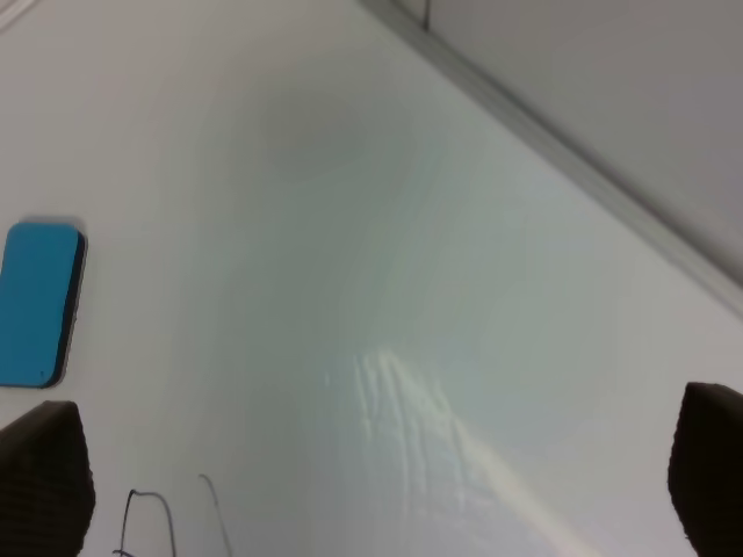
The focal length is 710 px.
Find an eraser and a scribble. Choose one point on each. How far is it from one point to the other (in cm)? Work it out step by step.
Eraser: pixel (41, 305), depth ≈ 47.5 cm
Scribble: pixel (171, 515), depth ≈ 43.3 cm
Difference across the image ≈ 16.0 cm
Depth difference = 47.5 - 43.3 = 4.2 cm
Total distance = sqrt(difference across the image^2 + depth difference^2) = sqrt(16.0^2 + 4.2^2) = 16.5 cm
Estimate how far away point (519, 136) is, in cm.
52.4
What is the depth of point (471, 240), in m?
0.49
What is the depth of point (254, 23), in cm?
56.5
